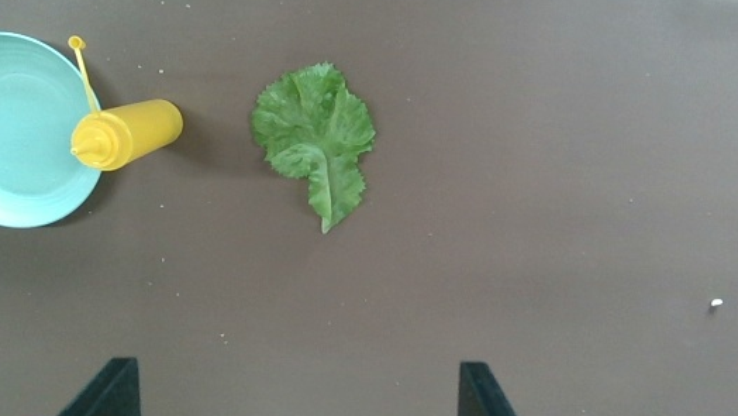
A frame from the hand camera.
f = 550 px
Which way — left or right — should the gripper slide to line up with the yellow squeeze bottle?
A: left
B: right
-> A: left
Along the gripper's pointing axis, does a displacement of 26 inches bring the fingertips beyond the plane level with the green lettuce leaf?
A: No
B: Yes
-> B: Yes
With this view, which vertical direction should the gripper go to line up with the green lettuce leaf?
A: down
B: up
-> B: up
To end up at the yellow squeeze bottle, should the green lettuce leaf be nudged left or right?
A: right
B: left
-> B: left
